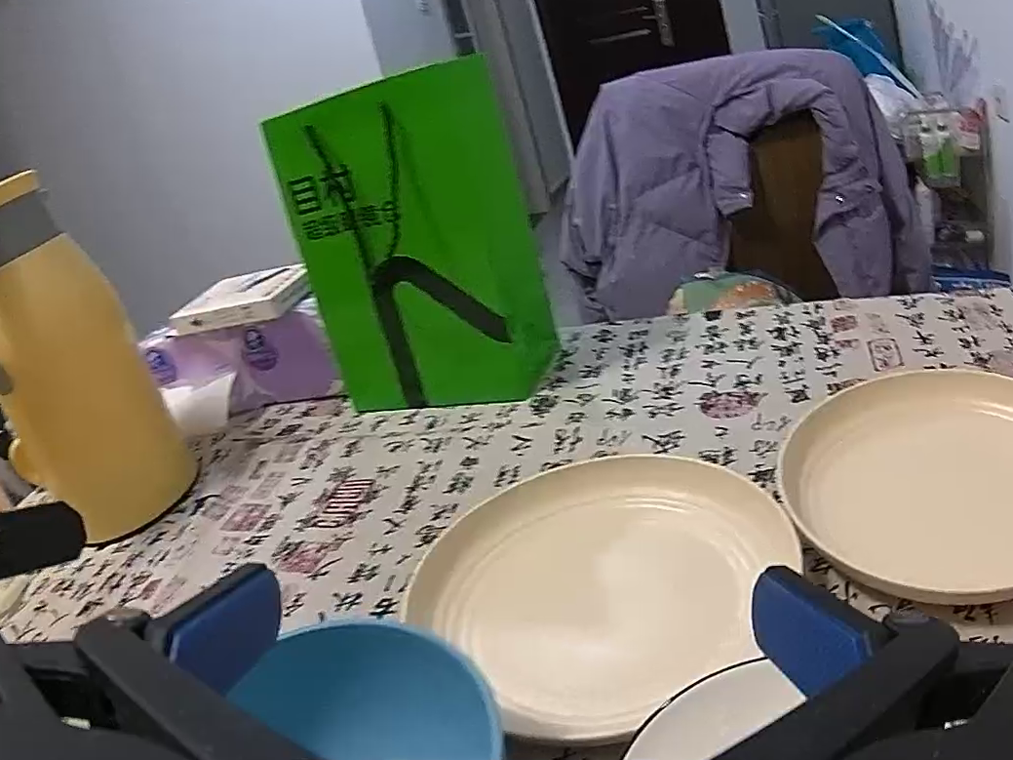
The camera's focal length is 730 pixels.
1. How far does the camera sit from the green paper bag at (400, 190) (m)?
0.545 metres
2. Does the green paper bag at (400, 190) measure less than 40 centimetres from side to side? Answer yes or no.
yes
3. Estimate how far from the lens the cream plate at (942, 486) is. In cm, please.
37.0 centimetres
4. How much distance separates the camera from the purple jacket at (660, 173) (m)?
1.142 metres
